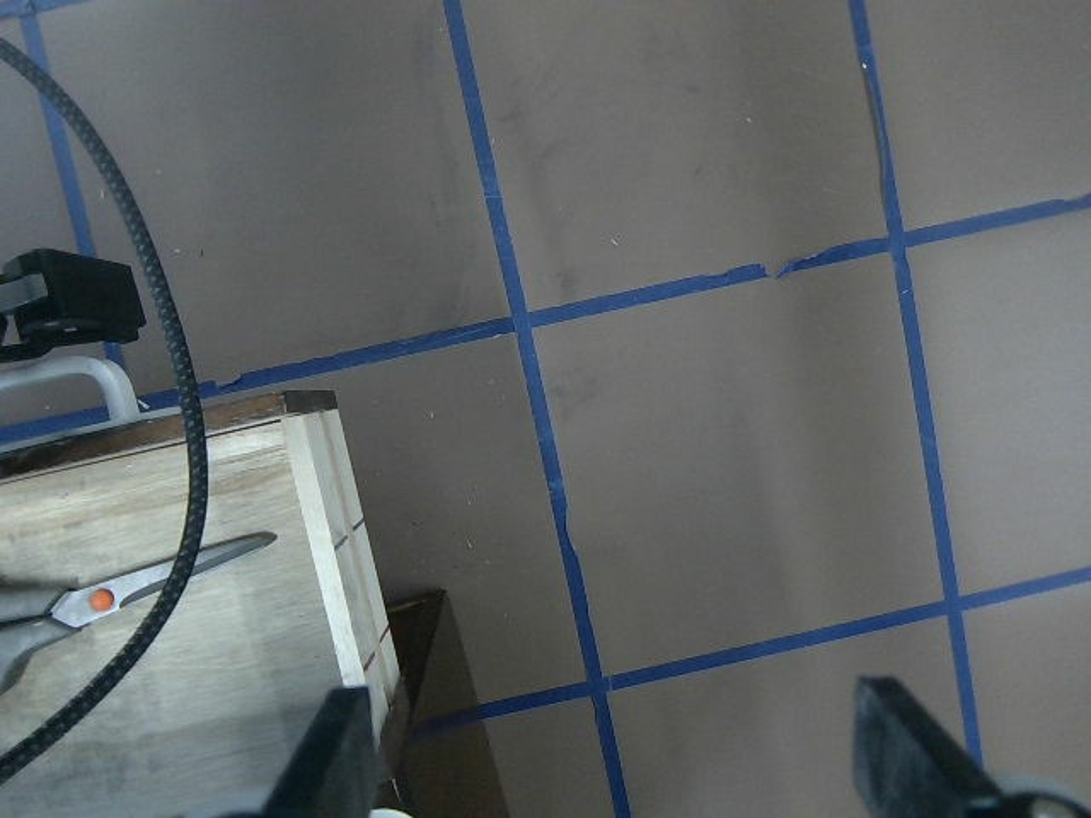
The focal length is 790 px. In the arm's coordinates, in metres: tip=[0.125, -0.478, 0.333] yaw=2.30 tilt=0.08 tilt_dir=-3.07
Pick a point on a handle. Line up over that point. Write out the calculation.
Handle: pixel (21, 638)
Going straight down, the gripper lands at: (548, 480)
Gap right in the image ≈ -0.249 m
Gap up in the image ≈ -0.049 m
Image right, in the arm's axes = (cos(yaw), sin(yaw)) = (cos(2.30), sin(2.30)) = (-0.666, 0.746)
Image up, in the arm's axes = (-sin(yaw), cos(yaw)) = (-0.746, -0.666)
Move = gap right × image right + gap up × image up = -0.249 × (-0.666, 0.746) + (-0.049) × (-0.746, -0.666) = (0.202, -0.153) m
Goal = tip + move = (0.125, -0.478) + (0.202, -0.153) = (0.327, -0.631) m
Length of the move = √(0.202² + (-0.153)²) = 0.253 m
Lined up before the move (within 0.02 m)? 0.253 ≥ 0.02, so no
